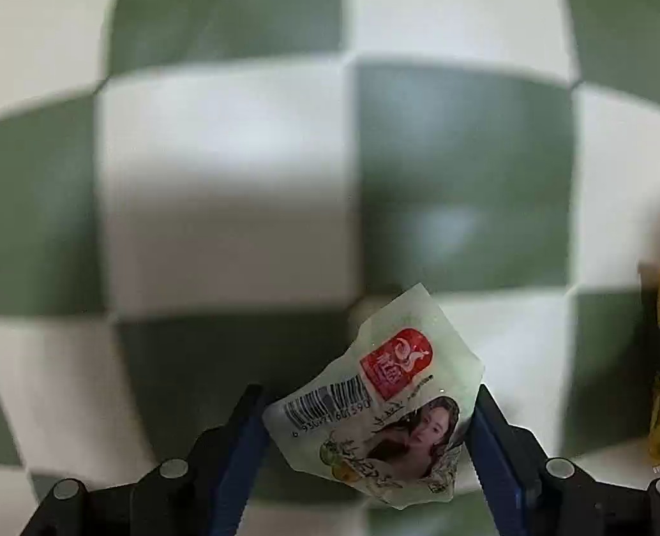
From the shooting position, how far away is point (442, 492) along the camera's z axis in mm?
99

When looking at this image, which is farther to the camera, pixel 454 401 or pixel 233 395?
pixel 233 395

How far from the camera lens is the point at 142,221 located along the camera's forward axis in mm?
114

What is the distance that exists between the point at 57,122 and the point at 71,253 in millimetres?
45

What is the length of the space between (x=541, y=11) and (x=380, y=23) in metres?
0.062

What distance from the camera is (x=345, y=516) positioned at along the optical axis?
5.11 inches

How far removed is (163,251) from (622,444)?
0.199 metres

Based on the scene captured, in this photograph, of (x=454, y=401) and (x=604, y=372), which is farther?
(x=604, y=372)

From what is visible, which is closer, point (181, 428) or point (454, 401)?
point (454, 401)

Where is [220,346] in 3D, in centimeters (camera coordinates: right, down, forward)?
(-3.6, 2.5, 12.3)

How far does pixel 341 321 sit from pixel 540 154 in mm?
87

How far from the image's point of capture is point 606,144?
11.3 cm

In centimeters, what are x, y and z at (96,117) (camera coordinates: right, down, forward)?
(-7.8, -5.0, 10.7)

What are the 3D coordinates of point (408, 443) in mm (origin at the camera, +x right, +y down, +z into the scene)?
(20, 47, 97)

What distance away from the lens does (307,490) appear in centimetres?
12.9

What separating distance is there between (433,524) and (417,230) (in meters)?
0.117

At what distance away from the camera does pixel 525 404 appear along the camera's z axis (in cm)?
12.6

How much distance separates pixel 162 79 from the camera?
4.21 inches

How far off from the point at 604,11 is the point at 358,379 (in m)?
0.170

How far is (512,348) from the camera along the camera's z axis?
0.124 meters

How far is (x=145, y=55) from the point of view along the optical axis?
10.5cm
